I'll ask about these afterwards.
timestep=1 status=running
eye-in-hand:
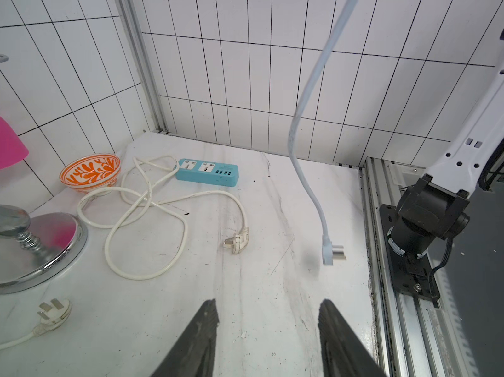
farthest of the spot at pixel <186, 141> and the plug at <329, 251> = The spot at pixel <186, 141>
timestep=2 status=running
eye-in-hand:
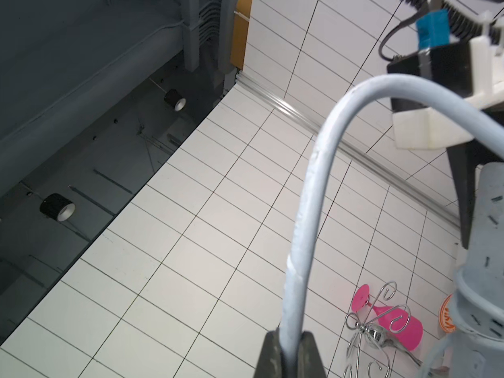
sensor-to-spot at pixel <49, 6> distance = 183.2 cm
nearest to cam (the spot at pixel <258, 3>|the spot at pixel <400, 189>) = The spot at pixel <258, 3>
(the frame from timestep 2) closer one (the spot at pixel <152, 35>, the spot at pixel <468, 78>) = The spot at pixel <468, 78>
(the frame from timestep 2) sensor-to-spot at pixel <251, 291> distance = 67.9 cm
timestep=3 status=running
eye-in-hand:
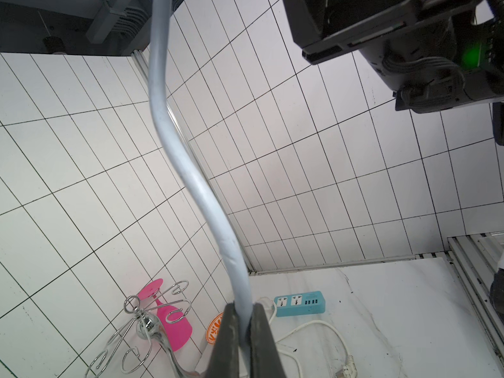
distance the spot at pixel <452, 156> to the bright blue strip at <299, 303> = 53.2 cm
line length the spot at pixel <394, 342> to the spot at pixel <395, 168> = 39.9 cm
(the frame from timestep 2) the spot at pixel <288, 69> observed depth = 76.8 cm
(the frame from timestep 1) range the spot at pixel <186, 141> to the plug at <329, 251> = 51.7 cm
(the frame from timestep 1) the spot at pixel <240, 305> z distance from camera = 33.0 cm
